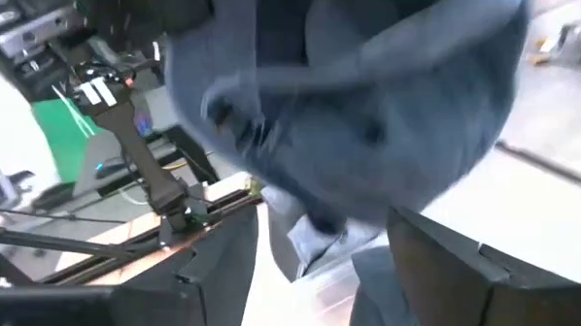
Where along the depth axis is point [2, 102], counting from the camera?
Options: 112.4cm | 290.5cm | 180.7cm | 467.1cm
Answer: 290.5cm
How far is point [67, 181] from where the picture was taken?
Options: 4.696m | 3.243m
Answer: 3.243m
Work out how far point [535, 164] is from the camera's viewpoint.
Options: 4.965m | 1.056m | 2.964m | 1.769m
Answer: 1.769m
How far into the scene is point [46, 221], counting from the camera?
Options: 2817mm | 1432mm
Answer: 2817mm
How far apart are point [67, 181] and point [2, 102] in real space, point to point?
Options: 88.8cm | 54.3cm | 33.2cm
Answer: 88.8cm
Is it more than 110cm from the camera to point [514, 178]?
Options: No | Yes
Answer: Yes
